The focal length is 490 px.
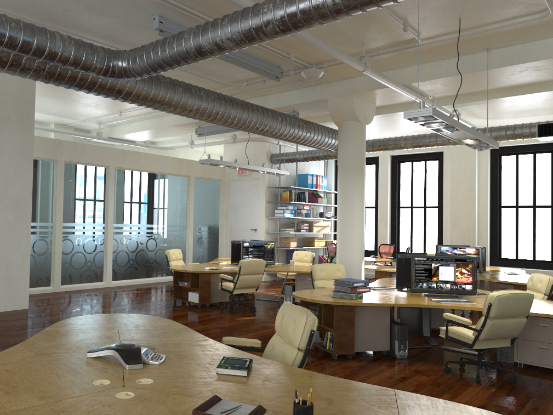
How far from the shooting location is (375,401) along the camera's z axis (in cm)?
275

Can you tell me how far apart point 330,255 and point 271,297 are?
174 inches

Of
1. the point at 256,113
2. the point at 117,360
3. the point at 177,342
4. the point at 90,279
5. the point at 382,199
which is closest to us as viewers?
the point at 117,360

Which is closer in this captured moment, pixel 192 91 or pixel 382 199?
pixel 192 91

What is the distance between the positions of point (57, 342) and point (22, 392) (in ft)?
3.46

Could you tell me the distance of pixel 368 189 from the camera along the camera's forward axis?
22.7 m

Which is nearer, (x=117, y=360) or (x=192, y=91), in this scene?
(x=117, y=360)

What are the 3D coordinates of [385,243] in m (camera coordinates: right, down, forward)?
(3.36, 1.13, 16.40)

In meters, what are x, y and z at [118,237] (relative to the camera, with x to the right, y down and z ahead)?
(-3.99, 0.76, 11.94)

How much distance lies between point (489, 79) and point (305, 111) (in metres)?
3.46

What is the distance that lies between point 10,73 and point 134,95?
1.72 meters

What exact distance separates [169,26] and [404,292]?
498cm

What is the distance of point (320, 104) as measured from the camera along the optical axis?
10.3 meters

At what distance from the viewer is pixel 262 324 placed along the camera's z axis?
26.8 feet

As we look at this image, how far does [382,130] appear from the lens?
587 inches

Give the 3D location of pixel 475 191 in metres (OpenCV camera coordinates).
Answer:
(5.39, -0.45, 14.84)

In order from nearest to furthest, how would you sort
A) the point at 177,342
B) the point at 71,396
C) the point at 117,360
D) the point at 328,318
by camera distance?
the point at 71,396, the point at 117,360, the point at 177,342, the point at 328,318

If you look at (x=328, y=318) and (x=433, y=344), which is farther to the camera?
(x=433, y=344)

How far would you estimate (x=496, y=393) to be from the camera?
216 inches

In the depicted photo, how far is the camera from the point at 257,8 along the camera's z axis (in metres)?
4.46

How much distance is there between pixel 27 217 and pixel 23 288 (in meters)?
1.29

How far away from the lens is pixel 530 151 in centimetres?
1459

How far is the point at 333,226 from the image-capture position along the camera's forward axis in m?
17.5
